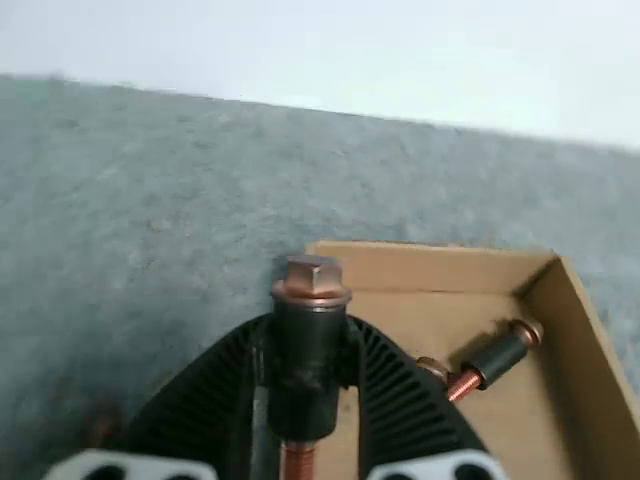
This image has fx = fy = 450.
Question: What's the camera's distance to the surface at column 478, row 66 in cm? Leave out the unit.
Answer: 38.0

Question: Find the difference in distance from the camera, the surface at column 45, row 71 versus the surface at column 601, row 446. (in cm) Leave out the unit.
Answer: 18.5

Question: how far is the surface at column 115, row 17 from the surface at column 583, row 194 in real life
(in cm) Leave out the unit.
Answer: 40.6

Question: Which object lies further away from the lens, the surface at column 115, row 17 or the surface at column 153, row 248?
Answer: surface at column 115, row 17

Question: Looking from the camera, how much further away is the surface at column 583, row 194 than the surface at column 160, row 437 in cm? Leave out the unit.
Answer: 29.0

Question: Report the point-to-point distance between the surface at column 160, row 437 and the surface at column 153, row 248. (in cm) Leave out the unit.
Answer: 23.2

